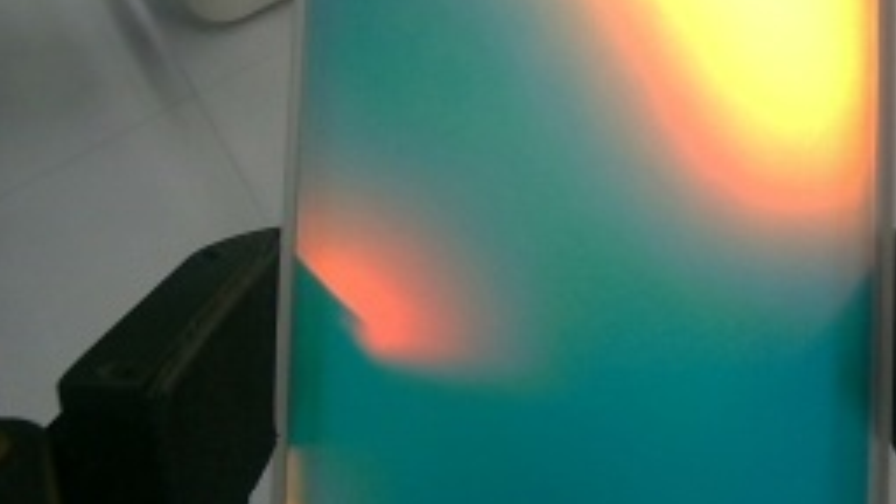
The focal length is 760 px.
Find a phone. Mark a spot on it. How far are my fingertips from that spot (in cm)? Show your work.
Where the fingertips would meet: at (566, 281), depth ≈ 11.2 cm
Phone: at (582, 425), depth ≈ 8.1 cm
Ahead = object depth − fingertip depth = 8.1 − 11.2 = -3.1 cm
Right of the fingertips ≈ -0.1 cm
Down from the fingertips ≈ 1.3 cm
Total distance = √(ahead² + right² + down²) = √((-3.1)² + (-0.1)² + 1.3²) = 3.4 cm
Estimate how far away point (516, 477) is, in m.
0.08
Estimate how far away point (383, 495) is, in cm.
8.1
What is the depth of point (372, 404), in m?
0.08
